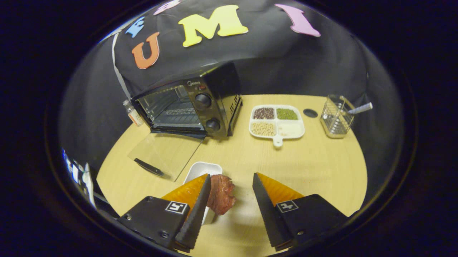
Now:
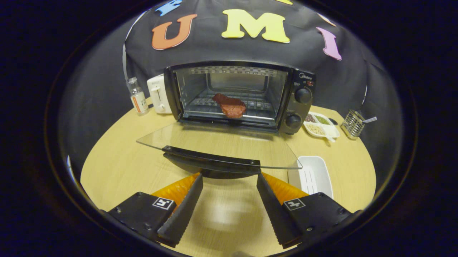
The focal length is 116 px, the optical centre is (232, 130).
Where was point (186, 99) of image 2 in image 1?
[153, 114]
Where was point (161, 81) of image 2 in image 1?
hidden
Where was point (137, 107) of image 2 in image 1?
[134, 121]
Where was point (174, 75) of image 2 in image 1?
[137, 102]
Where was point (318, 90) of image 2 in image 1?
[300, 76]
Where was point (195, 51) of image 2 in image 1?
[169, 65]
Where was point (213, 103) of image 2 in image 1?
[173, 114]
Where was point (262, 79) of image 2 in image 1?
hidden
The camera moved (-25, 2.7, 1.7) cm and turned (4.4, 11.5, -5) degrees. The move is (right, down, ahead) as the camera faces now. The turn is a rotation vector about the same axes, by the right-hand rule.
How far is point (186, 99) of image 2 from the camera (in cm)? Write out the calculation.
Same point in image 1: (153, 114)
Lens distortion: too large to triangulate
Depth by eye ≈ 30.2 cm
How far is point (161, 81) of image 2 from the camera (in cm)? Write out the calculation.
Same point in image 1: hidden, so can't triangulate
Depth by eye ≈ 28.5 cm
